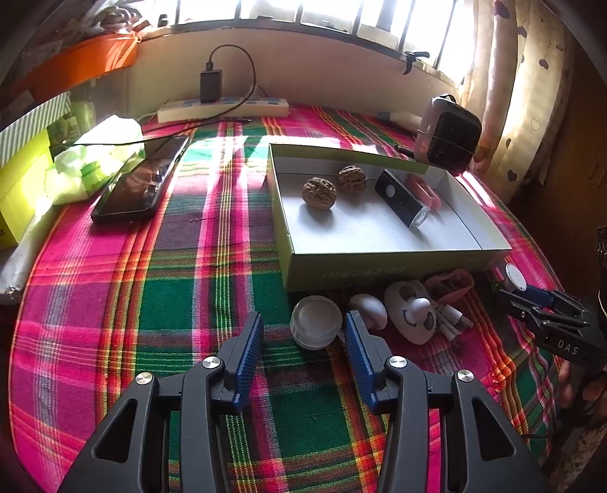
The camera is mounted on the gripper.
The width of the small white lid near (317, 319) is 2.7 centimeters.
As the crow flies, the small white lid near (317, 319) to the pink clip near (418, 187) is 21.4 centimeters.
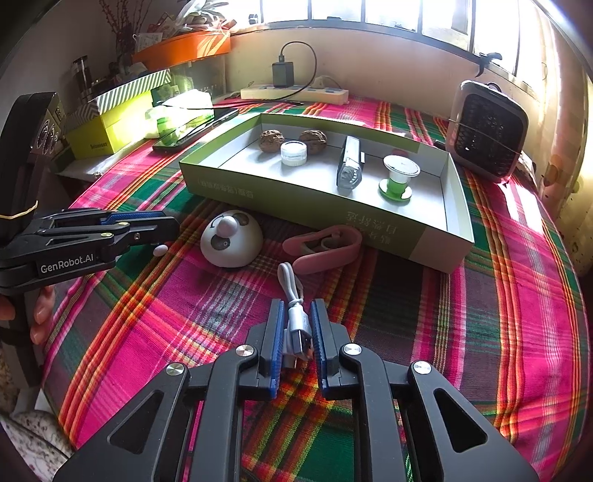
The width of the white dome gadget is 4.2 centimeters.
As the crow flies, the white dome gadget near (231, 241) to the pink clip near (330, 248) is 6.5 centimeters.
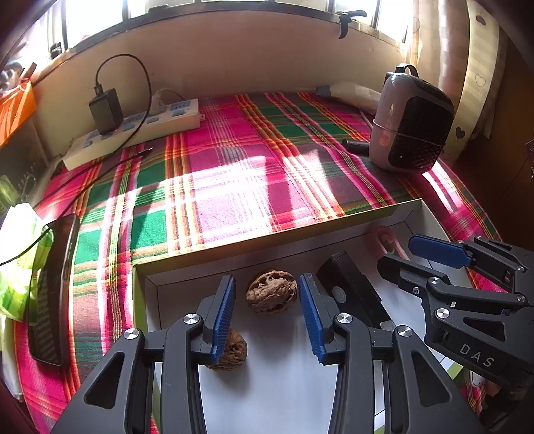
The width of the walnut near (271, 292) is 2.9 centimeters.
As the crow flies, the walnut near (271, 292) to the power strip near (179, 116) is 27.0 centimeters.
